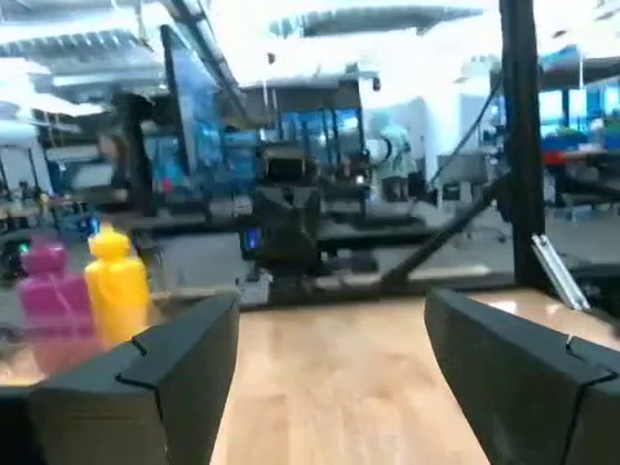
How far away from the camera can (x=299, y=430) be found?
0.401 m

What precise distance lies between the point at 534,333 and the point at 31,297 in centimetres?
60.8

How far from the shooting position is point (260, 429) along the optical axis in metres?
0.403

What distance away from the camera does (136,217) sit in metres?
1.155

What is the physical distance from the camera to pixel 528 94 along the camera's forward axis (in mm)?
701

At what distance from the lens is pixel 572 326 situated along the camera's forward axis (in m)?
0.590

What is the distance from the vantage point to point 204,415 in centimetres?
7.8

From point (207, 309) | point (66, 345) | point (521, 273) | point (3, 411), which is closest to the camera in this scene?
point (3, 411)

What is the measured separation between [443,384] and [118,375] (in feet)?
1.543

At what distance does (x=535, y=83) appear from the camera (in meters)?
0.698

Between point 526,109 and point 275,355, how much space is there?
0.561m

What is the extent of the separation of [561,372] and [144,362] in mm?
62

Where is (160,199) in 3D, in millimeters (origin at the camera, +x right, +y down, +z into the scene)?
(-429, -94, 1171)

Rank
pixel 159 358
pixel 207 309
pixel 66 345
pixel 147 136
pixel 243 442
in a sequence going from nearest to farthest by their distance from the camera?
1. pixel 159 358
2. pixel 207 309
3. pixel 243 442
4. pixel 66 345
5. pixel 147 136

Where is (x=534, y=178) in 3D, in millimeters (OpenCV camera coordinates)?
(373, -90, 725)

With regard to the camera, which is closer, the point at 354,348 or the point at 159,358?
the point at 159,358

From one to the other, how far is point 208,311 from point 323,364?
477mm

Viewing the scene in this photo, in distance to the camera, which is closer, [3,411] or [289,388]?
[3,411]

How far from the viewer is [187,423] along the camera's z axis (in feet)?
0.225

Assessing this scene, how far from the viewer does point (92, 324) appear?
0.563 meters

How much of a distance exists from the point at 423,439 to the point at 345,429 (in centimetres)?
7.0

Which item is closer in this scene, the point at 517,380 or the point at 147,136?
the point at 517,380

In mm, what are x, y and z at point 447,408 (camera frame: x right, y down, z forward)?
(136, 176, 424)
